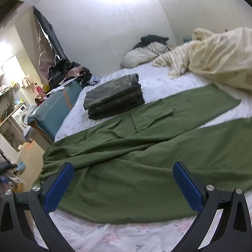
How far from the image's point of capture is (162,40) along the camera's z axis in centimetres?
122.8

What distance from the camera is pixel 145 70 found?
1067mm

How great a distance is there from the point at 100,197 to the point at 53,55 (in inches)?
56.96

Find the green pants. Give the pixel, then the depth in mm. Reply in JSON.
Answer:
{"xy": [147, 155], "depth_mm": 323}

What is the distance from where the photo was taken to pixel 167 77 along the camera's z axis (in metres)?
0.761

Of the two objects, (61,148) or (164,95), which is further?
(164,95)

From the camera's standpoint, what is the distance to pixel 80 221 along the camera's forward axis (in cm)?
23.7

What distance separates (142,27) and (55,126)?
1.603 meters

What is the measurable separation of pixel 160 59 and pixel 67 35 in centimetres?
125.3

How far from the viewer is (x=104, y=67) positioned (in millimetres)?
1496

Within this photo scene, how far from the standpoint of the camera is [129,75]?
608mm

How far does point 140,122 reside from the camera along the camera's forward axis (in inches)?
18.86

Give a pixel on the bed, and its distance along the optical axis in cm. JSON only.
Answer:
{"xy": [153, 81], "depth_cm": 75.5}

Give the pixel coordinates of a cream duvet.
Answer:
(234,65)

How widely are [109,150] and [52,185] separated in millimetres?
326

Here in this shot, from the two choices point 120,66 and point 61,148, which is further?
point 120,66

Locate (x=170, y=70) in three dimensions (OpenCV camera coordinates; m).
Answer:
(0.344, -0.424, 0.799)

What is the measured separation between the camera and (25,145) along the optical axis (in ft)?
6.527

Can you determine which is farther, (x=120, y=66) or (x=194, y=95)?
(x=120, y=66)

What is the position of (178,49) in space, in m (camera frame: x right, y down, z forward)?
(0.416, -0.603, 0.735)
